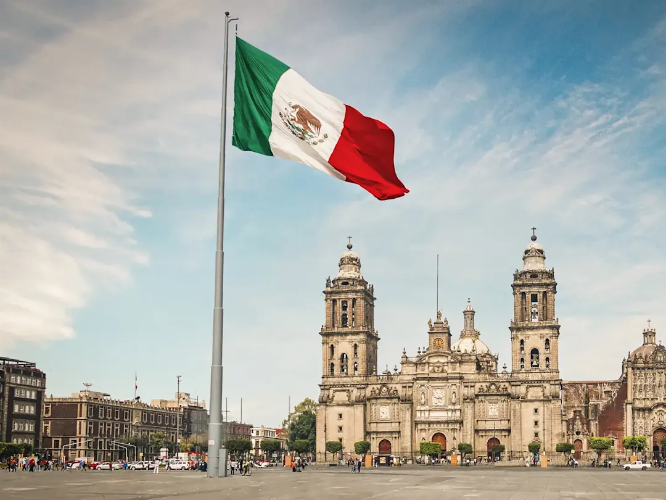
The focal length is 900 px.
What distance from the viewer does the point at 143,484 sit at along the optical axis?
3120 centimetres

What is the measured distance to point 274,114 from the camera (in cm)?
2166

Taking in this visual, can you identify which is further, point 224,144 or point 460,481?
point 460,481

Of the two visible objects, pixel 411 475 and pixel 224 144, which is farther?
pixel 411 475

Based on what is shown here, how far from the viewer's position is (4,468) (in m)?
74.4

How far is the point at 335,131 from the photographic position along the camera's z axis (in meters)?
21.7

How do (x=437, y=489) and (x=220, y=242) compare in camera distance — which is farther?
(x=437, y=489)

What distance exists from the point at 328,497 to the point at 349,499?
0.99 metres

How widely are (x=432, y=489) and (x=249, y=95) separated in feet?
69.9

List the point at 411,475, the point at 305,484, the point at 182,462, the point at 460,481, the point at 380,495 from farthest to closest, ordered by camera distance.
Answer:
the point at 182,462, the point at 411,475, the point at 460,481, the point at 305,484, the point at 380,495

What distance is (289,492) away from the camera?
26.7 m

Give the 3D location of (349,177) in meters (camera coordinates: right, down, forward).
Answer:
(0.39, -1.73, 21.55)

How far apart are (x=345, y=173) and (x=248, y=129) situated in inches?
101

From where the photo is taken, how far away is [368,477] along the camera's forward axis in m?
53.5

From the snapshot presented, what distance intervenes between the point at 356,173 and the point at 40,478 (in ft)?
93.5

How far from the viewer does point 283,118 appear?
21.6 meters

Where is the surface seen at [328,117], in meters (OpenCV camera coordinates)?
(-0.10, -3.19, 21.80)

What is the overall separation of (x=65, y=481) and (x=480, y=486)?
1812 centimetres

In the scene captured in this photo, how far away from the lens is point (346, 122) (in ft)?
71.6

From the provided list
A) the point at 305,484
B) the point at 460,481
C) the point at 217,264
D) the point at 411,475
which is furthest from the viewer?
the point at 411,475

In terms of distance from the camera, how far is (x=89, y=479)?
37906 mm

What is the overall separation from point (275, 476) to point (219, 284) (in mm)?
33346

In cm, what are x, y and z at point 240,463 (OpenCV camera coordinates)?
(-651, 1510, 6394)
